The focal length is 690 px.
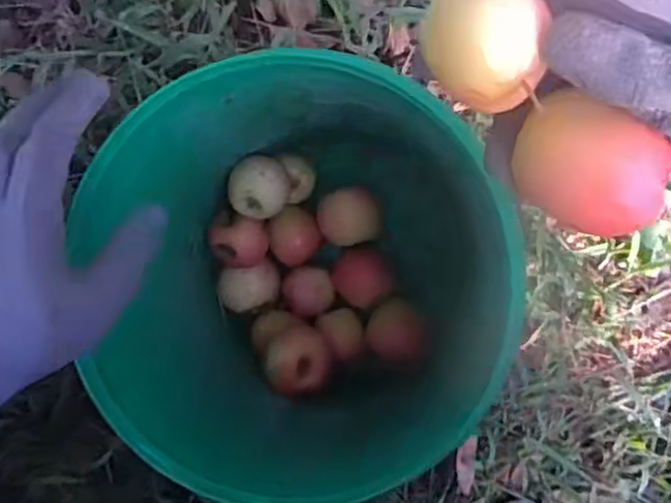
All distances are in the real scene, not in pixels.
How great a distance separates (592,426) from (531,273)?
16.4 centimetres

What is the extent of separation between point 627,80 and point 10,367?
0.304 m

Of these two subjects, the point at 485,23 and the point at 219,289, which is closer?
the point at 485,23

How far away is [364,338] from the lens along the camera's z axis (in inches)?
23.73

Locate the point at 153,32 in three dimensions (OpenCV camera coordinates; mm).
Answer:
(-157, -189, 599)

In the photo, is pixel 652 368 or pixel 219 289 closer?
pixel 219 289

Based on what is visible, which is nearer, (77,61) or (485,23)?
(485,23)

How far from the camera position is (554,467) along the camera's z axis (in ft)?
2.107

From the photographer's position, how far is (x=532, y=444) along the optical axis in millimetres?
624

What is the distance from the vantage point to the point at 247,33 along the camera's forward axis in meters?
0.656

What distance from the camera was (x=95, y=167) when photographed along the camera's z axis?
399 millimetres

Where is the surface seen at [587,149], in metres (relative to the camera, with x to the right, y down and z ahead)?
(0.103, -0.042, 0.276)

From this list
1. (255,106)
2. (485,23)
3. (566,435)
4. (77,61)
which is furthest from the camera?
(566,435)

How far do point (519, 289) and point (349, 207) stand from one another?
23.1 centimetres

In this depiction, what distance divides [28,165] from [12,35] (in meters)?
0.361

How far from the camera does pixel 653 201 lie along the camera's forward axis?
0.275 meters

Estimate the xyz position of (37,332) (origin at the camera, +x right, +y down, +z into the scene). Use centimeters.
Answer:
(-14.4, 3.9, 34.1)

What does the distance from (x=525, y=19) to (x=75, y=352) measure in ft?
0.888

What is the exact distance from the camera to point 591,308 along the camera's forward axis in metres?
0.643

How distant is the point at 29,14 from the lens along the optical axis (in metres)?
0.634

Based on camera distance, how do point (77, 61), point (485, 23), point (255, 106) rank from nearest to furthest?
point (485, 23) < point (255, 106) < point (77, 61)

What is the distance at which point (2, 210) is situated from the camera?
33.6 cm

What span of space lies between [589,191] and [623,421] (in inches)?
17.82
